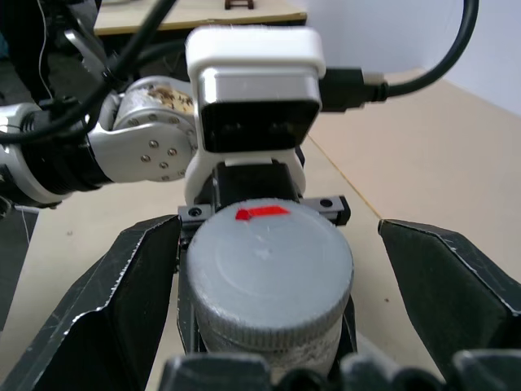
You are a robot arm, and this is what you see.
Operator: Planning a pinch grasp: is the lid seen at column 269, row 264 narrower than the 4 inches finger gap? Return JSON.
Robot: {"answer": true}
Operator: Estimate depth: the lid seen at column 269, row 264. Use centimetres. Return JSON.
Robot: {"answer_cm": 8.7}
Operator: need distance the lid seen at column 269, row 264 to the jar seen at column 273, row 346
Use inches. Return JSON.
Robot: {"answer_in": 0.8}
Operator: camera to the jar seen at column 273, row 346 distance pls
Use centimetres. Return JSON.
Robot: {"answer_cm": 7.5}
